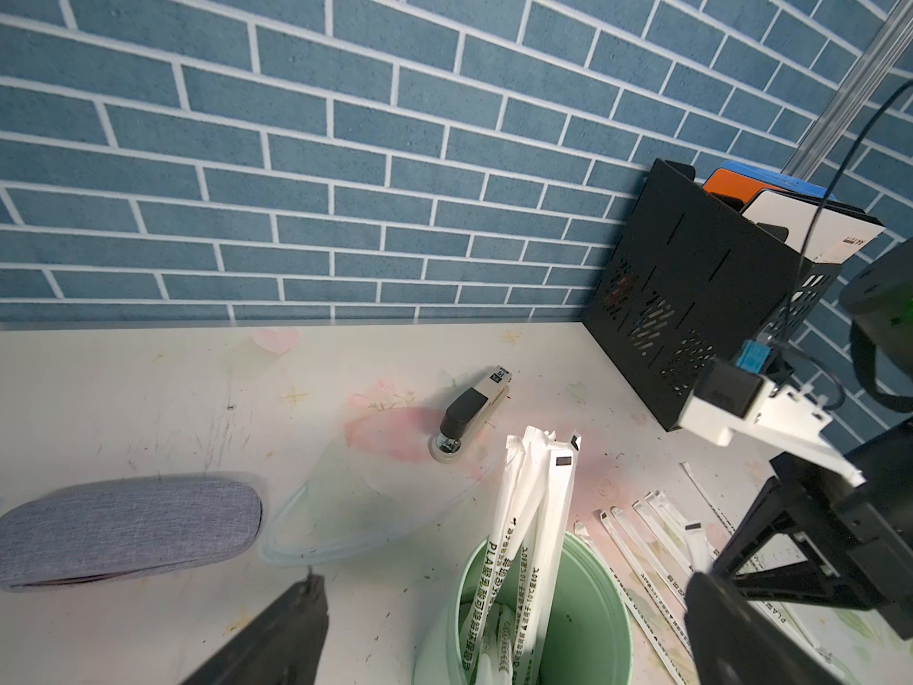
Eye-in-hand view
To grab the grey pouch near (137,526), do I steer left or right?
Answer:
Left.
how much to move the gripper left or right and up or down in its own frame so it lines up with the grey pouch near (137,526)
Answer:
0.273 m left / 0.139 m down.
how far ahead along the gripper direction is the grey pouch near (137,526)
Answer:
Approx. 0.143 m.
